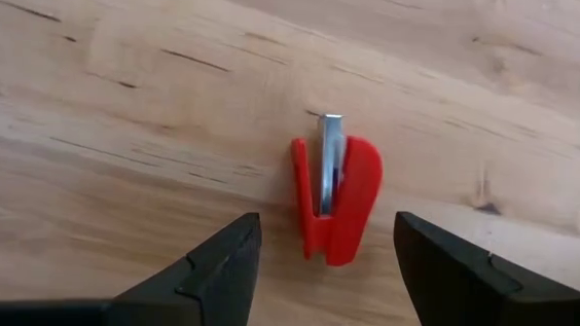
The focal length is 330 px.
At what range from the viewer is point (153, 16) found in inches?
4.02

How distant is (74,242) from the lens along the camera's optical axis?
0.336ft

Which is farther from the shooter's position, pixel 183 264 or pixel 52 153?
pixel 52 153

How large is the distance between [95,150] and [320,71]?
0.243 feet

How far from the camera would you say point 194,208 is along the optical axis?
0.353 feet

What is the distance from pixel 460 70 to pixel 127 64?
112mm

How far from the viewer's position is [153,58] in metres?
0.103

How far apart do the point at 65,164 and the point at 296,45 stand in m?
0.079

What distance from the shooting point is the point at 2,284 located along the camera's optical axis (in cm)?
10.0

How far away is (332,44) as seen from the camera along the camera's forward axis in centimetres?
11.1

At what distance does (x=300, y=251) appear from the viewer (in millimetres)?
114

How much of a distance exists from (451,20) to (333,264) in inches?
3.75

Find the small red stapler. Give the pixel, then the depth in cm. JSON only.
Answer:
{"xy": [335, 201], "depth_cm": 10.5}

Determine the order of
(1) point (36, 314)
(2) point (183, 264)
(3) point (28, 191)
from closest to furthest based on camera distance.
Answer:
(1) point (36, 314), (2) point (183, 264), (3) point (28, 191)

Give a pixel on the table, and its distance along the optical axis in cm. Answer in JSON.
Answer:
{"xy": [120, 106], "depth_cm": 10.2}

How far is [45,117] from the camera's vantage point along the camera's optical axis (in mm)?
99

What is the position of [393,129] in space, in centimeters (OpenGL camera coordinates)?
(3.6, 1.2, -11.7)

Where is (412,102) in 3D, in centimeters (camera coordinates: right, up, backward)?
(4.4, 2.1, -11.7)

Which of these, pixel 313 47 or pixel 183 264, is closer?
pixel 183 264
